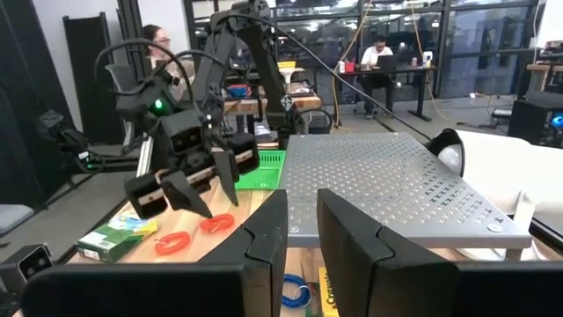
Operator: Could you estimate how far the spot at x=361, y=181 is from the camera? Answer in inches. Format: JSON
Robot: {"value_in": 13.5}
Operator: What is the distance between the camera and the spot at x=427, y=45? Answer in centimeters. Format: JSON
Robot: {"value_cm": 394.7}
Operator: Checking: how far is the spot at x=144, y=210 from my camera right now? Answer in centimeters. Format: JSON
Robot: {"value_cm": 37.3}
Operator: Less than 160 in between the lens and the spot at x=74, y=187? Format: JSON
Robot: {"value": true}
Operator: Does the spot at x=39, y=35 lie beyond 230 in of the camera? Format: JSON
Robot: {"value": false}
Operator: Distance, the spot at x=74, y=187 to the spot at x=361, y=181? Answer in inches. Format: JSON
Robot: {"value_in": 132.7}
